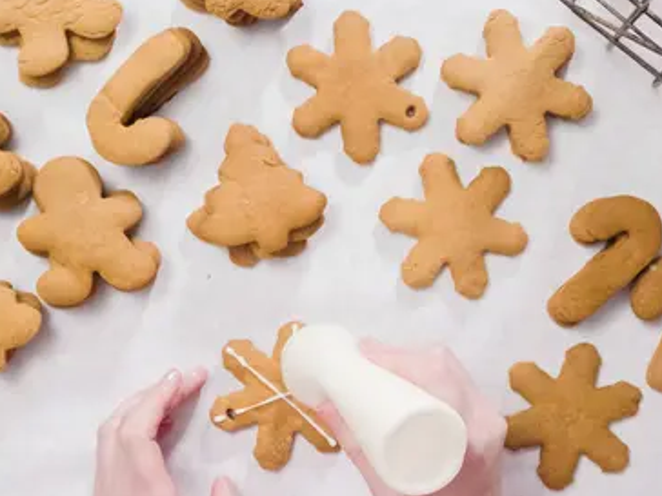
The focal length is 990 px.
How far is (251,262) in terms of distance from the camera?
817 mm

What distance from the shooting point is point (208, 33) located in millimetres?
849

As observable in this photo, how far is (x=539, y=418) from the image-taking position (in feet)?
2.51

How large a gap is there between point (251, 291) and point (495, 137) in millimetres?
238

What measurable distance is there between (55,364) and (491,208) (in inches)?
15.0

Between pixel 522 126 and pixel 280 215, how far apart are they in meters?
0.21

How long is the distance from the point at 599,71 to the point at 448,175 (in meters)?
0.16

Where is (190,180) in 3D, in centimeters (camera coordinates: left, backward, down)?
(12, -84, -6)

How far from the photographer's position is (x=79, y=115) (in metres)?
0.85

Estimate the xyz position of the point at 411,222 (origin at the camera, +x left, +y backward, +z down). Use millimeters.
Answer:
(-65, -787, -20)

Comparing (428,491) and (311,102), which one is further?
(311,102)

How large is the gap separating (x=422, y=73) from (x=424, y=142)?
59mm

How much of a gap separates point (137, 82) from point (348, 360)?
0.34 m

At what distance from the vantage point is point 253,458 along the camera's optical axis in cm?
81

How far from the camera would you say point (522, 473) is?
0.78 metres

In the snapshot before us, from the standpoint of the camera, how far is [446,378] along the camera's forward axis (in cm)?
65

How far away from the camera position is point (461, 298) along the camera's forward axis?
80cm

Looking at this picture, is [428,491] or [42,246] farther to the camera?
[42,246]

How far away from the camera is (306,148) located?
2.72ft

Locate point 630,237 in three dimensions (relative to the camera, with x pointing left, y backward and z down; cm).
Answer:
(-23, -76, -1)
